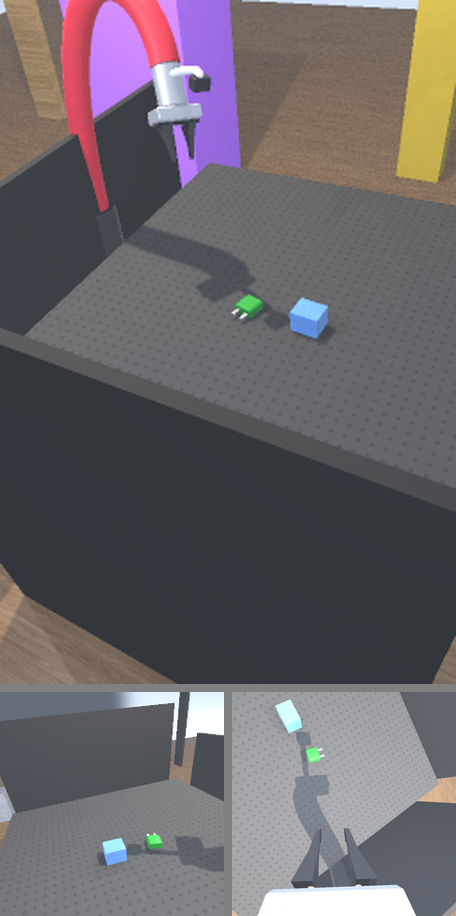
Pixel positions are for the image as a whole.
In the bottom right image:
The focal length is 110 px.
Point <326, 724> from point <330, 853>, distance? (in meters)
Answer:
I get 0.490 meters.
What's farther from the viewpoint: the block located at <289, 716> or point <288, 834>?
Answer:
Point <288, 834>.
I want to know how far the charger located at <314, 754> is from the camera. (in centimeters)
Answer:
Somewhere near 35.3 centimeters.
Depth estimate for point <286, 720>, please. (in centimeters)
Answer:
I'd say 29.9 centimeters.
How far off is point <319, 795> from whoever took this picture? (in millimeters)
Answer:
Close to 391 millimeters.
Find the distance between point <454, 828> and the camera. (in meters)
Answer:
The depth is 0.456 meters.
